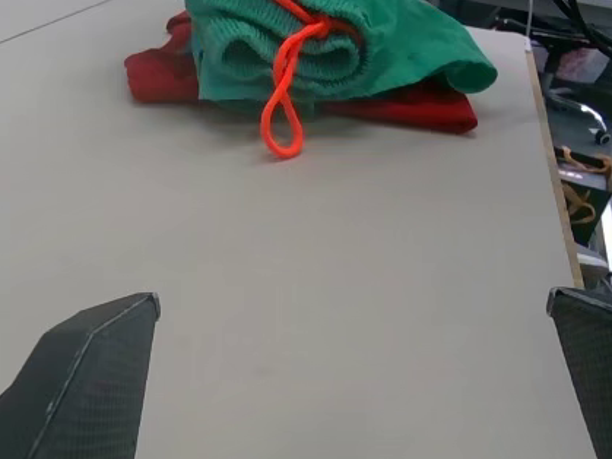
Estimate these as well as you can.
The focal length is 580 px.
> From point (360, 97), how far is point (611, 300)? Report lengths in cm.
29.0 cm
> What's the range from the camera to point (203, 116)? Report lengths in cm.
34.8 cm
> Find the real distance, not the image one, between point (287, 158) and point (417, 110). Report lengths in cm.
10.4 cm
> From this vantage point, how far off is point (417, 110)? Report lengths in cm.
36.8 cm
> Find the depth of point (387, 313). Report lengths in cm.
21.4 cm
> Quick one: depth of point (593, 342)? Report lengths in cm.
8.8 cm
